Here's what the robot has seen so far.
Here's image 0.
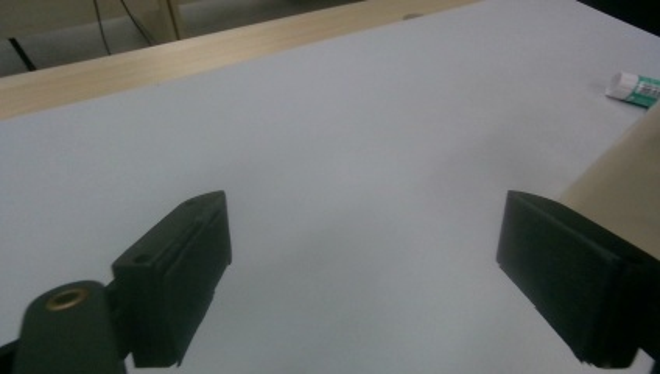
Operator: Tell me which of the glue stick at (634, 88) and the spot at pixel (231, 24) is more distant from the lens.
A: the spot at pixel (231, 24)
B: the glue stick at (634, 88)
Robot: A: the spot at pixel (231, 24)
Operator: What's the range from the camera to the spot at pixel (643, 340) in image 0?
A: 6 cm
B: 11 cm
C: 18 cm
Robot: A: 6 cm
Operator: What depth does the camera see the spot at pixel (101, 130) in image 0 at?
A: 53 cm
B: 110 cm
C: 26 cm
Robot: C: 26 cm
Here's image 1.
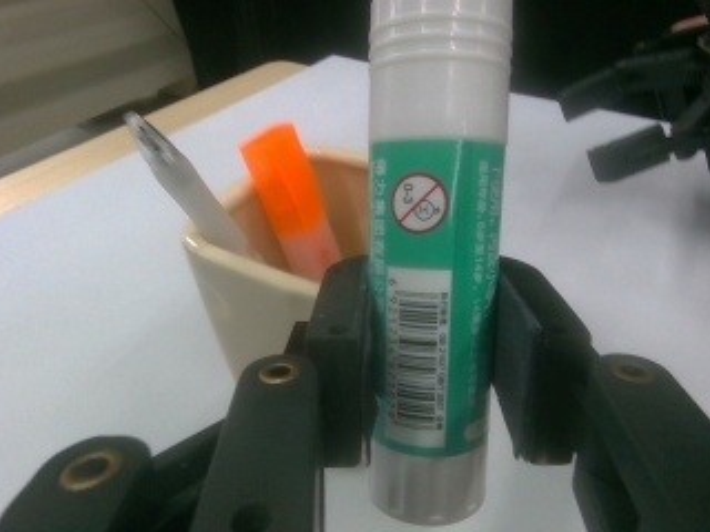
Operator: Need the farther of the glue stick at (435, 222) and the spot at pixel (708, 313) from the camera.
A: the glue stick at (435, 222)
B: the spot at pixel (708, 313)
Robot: B: the spot at pixel (708, 313)
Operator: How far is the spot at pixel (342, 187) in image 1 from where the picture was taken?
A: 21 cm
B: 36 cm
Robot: A: 21 cm
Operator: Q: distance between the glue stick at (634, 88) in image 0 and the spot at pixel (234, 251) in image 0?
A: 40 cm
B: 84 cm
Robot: A: 40 cm
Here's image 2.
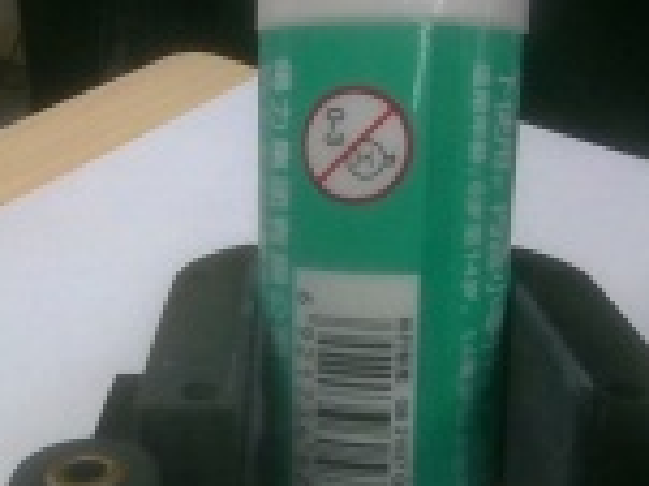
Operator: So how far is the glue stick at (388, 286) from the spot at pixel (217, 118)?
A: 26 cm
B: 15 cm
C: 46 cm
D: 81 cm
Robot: C: 46 cm
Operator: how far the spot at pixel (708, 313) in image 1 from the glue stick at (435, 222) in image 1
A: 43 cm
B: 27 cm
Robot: B: 27 cm
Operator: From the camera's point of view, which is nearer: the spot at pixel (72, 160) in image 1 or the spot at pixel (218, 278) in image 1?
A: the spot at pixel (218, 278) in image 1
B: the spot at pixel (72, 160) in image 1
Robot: A: the spot at pixel (218, 278) in image 1
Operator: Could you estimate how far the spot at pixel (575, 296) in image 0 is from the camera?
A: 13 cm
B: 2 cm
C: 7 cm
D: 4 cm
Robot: C: 7 cm
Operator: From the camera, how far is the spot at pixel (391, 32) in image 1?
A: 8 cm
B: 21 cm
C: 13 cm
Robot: A: 8 cm
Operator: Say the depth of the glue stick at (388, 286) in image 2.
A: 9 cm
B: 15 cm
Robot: A: 9 cm
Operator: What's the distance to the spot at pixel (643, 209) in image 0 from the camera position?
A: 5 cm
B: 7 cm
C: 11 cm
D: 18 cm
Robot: D: 18 cm
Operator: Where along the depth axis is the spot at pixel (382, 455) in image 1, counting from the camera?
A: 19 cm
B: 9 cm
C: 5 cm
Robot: B: 9 cm
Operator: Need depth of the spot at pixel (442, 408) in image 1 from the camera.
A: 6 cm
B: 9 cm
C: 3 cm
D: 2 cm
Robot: B: 9 cm
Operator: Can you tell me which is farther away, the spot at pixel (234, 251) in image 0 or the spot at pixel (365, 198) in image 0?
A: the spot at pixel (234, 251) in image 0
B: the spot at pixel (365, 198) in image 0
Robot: B: the spot at pixel (365, 198) in image 0
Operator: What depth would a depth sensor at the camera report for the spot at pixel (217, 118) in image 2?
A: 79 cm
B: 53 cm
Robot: B: 53 cm
